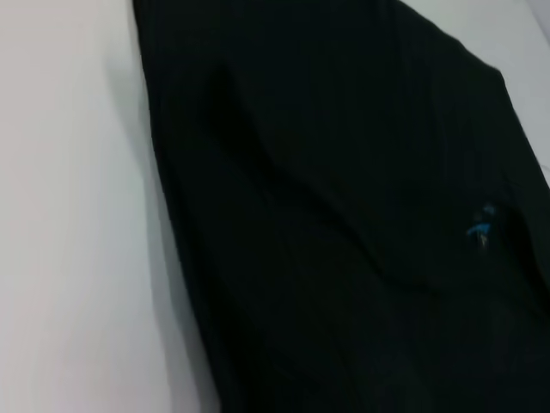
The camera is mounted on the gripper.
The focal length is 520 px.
how far away is the spot at (489, 30) from the camera in this shot
Answer in mm. 746
Please report the distance between the lens and the spot at (161, 363). Answer in mm. 183
The spot at (104, 55) farther than the spot at (101, 267) by (mm)? 47
Can you tell how far the spot at (44, 213) is from the camera (mm)? 179
